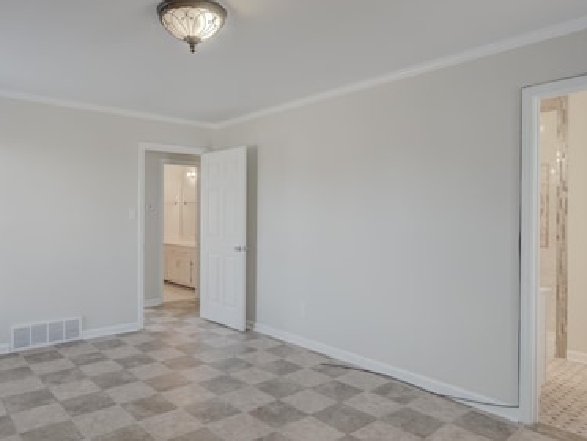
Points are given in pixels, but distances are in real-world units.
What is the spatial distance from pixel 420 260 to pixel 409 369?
910 millimetres

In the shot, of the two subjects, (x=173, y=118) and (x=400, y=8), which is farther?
(x=173, y=118)

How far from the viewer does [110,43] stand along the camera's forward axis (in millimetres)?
3009

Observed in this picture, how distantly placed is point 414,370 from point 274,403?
1225mm

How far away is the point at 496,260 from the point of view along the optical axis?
130 inches

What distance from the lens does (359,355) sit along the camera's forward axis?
4.17 meters

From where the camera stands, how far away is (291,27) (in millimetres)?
2849

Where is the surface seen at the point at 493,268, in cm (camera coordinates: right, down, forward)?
(139, 33, 332)

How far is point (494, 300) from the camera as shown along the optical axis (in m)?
3.32

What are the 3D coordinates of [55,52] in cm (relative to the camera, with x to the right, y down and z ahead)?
(-178, -125, 315)

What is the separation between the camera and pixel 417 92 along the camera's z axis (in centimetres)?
373

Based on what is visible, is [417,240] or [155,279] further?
[155,279]

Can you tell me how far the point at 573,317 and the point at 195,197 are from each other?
6.01 metres

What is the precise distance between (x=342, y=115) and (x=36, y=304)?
359 cm

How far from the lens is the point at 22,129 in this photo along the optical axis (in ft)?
13.8

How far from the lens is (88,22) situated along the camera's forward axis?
2668mm

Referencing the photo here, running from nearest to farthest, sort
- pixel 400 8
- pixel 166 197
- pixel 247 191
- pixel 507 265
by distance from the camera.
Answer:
pixel 400 8 → pixel 507 265 → pixel 247 191 → pixel 166 197

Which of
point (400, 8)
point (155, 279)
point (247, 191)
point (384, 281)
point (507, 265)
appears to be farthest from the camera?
point (155, 279)

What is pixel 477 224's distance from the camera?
11.1ft

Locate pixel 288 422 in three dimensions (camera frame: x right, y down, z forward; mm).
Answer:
(-45, 1352, 3028)

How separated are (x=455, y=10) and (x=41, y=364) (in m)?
4.28

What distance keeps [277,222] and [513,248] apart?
2.45 metres
